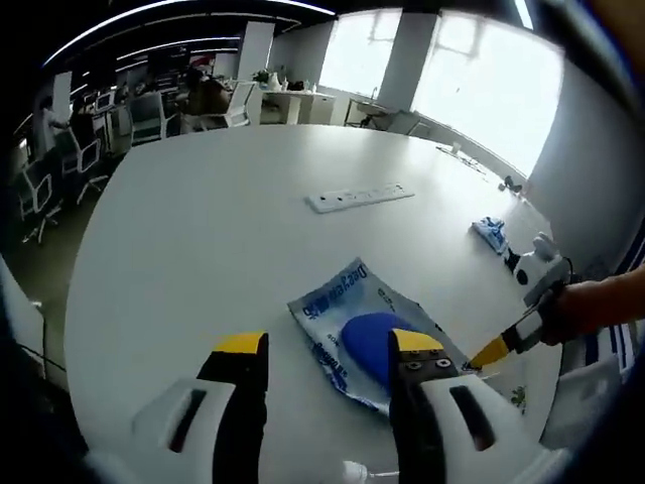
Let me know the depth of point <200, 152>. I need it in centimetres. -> 46.7 cm
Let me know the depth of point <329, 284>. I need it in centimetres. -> 21.5 cm
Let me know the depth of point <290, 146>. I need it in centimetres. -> 58.1 cm
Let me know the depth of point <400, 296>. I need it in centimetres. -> 23.5 cm
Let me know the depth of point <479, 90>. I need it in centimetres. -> 150.7 cm
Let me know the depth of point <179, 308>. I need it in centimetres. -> 17.9 cm
